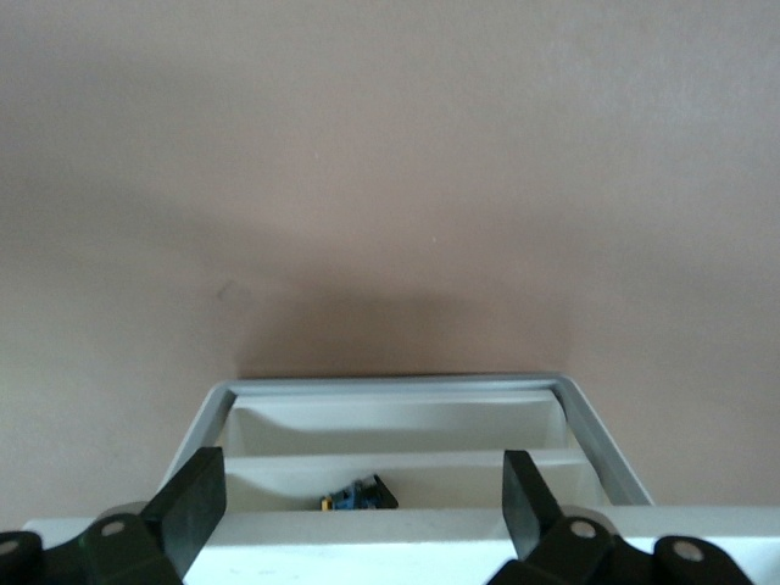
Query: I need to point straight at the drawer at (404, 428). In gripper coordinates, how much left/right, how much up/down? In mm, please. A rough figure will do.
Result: right by 18 millimetres, down by 59 millimetres
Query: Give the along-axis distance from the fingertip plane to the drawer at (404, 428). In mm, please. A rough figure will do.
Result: 205 millimetres
